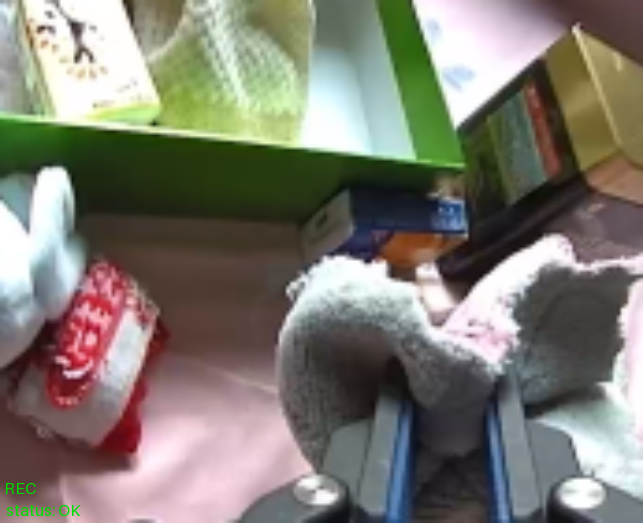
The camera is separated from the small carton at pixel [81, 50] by 22.4 cm.
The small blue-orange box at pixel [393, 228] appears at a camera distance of 27.9 cm.
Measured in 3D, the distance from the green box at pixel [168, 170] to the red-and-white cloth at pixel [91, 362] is 8.5 cm.
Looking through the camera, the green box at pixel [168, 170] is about 24.1 cm away.
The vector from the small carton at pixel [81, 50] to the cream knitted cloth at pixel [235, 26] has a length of 8.0 cm.
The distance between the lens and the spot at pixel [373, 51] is 36.5 cm.
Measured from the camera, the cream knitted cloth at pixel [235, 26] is 27.1 cm away.
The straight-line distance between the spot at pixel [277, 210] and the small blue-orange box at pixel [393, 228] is 6.0 cm.
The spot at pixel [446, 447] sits 10.4 cm from the camera.
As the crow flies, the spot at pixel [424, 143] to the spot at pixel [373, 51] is 8.9 cm.
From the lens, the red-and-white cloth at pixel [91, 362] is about 20.2 cm away.
